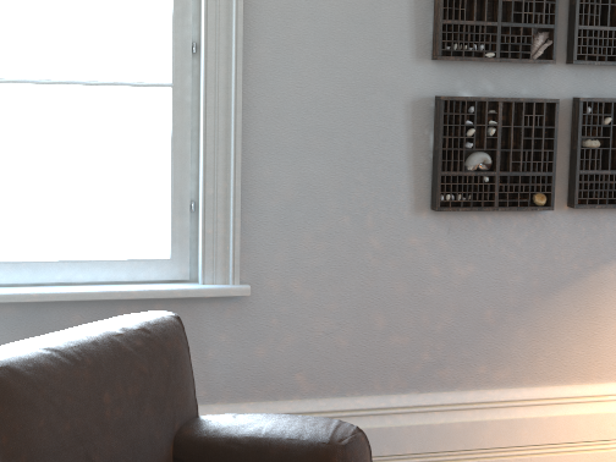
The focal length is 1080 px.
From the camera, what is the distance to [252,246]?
3790 millimetres

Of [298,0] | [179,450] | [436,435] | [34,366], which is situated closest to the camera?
[34,366]

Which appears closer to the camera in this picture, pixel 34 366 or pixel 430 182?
pixel 34 366

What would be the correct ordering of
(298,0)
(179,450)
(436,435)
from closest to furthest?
(179,450), (298,0), (436,435)

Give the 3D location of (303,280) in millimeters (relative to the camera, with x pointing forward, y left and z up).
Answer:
(3848, 14, -174)

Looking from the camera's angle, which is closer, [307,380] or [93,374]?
[93,374]

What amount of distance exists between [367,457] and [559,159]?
167 centimetres

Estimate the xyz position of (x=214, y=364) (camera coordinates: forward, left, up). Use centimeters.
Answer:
(380, 32, -46)

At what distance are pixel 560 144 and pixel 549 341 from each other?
0.75m

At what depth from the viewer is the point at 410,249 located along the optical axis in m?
3.93

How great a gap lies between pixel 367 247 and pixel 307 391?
554 millimetres

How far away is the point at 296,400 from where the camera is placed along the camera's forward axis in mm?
3878

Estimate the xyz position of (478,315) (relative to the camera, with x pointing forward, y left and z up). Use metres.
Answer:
(4.02, -0.63, -0.31)

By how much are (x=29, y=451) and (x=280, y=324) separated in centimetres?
147

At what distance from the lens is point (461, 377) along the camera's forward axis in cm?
403

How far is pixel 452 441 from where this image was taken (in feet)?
13.1

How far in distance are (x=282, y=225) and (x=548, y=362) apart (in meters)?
1.16

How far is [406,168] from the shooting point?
3.90m

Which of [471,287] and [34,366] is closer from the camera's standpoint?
[34,366]

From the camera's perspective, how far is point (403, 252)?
3929 mm

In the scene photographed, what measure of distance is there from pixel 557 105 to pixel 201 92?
1305 mm

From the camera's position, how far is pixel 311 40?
148 inches

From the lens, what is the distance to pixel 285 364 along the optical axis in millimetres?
3862
